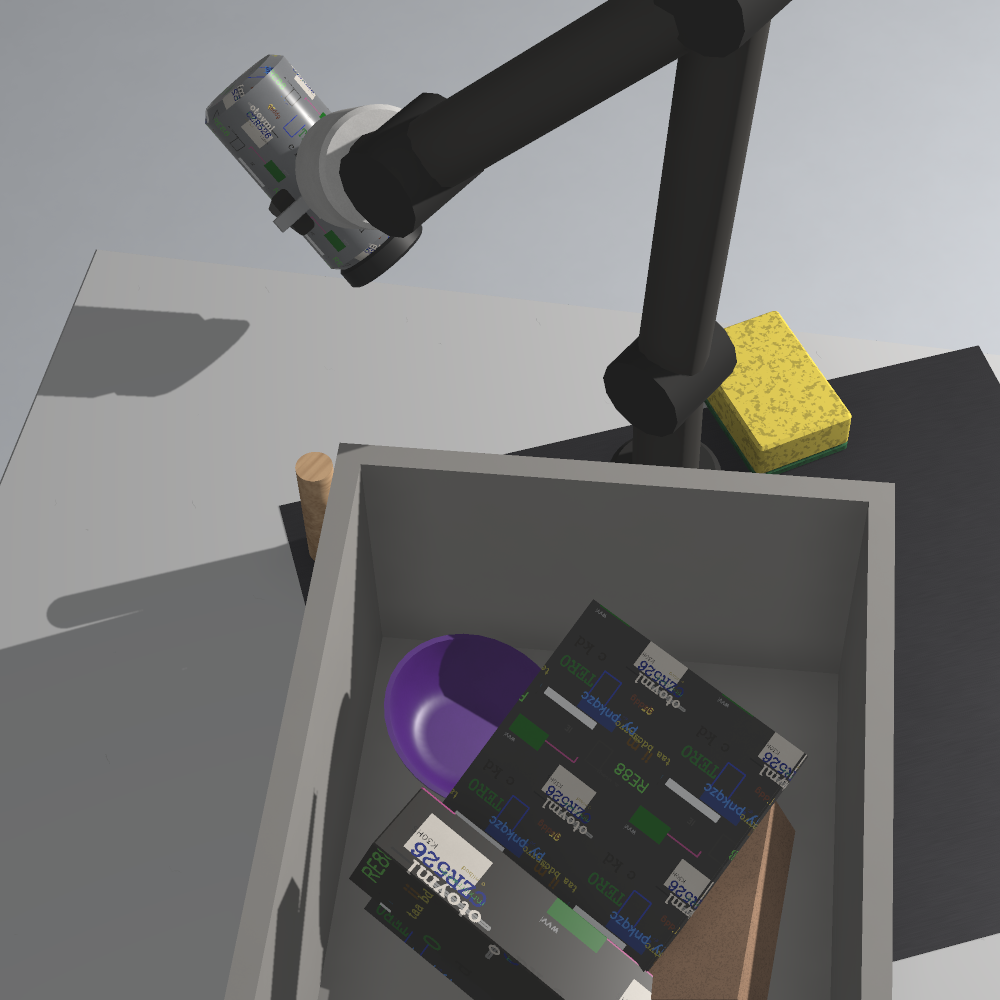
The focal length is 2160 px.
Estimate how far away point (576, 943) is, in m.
1.020
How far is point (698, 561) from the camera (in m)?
1.201
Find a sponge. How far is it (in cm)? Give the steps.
Position in the image: (777, 400)
Endpoints: (724, 328), (812, 460)
Size in the image = sqrt((812 - 724)^2 + (460 - 328)^2) = 159 px
Physical size ≈ 10.6 cm
Distance from the camera = focal length * physical size / size in the image = 2160 * 10.6 / 159 = 144.0 cm
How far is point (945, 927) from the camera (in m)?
1.175
